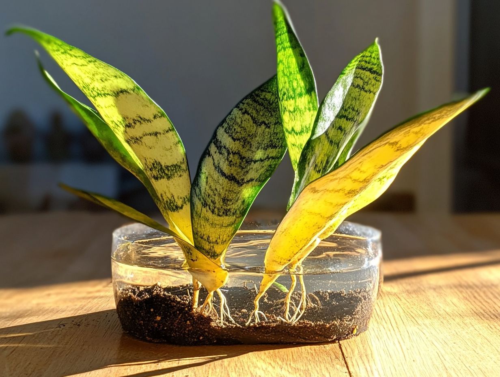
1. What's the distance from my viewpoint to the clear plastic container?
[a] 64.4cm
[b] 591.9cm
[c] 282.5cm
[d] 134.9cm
[a]
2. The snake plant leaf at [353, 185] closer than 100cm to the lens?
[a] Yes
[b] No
[a]
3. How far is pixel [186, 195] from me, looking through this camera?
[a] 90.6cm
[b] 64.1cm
[b]
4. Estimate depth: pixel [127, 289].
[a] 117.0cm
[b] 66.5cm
[b]
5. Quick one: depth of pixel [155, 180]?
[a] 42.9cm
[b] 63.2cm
[b]
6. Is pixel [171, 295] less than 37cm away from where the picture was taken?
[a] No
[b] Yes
[a]
